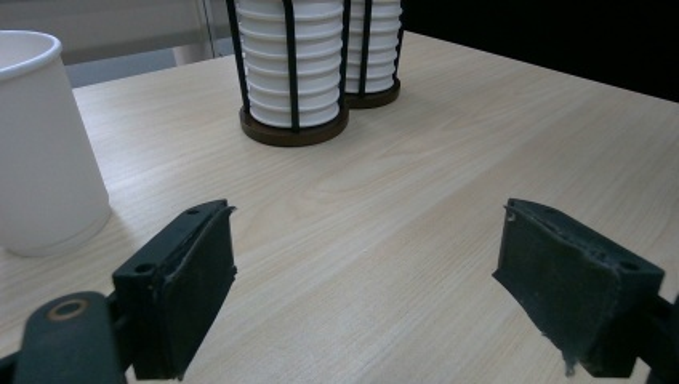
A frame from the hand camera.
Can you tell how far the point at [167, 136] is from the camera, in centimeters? ~32.1 centimeters
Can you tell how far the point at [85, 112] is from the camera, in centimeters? ~35.7 centimeters
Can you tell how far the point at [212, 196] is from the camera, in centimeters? ~25.6 centimeters
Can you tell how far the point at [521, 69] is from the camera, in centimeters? ~49.0 centimeters
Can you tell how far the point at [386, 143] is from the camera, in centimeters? ~32.1 centimeters
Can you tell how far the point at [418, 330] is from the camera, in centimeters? ~17.7 centimeters
